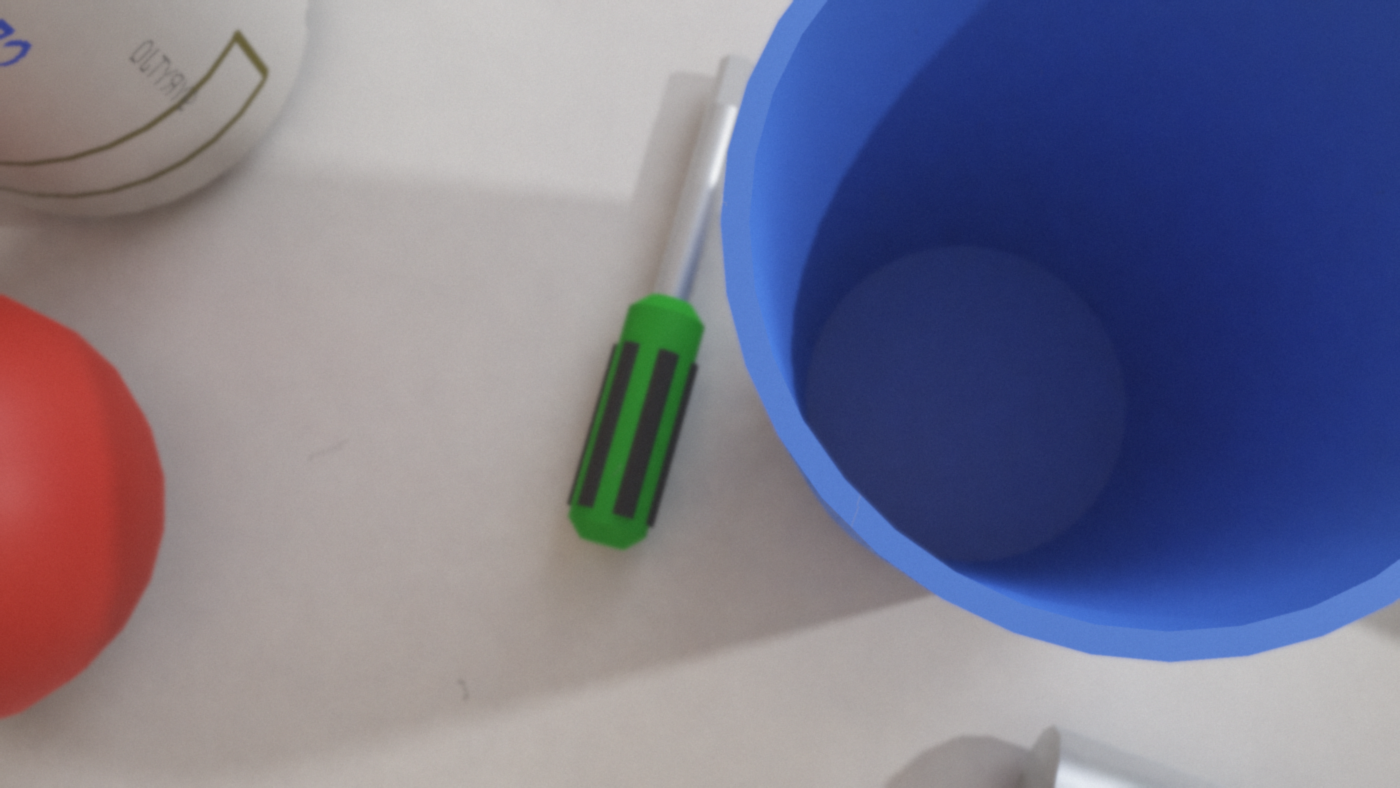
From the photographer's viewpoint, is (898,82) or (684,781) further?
(684,781)

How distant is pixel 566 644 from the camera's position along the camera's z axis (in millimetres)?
253

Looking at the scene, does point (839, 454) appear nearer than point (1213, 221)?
No

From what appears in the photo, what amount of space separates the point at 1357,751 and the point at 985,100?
133 mm

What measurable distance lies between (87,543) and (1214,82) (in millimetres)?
170

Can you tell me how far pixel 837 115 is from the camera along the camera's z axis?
186mm

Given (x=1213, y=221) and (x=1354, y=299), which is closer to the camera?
(x=1354, y=299)

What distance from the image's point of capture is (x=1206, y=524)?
0.655ft

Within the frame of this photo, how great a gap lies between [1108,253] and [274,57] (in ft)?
0.482

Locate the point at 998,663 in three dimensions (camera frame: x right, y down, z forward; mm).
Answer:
(52, 47, 253)

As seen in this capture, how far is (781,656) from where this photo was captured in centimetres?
25.3

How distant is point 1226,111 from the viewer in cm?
19.5

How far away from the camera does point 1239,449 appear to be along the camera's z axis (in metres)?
0.208

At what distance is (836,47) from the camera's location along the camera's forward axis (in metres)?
0.168

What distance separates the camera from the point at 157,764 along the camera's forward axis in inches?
9.83

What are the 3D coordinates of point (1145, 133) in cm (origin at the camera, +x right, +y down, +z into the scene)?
(6.4, -3.8, 21.0)

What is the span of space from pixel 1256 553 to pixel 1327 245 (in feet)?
0.146
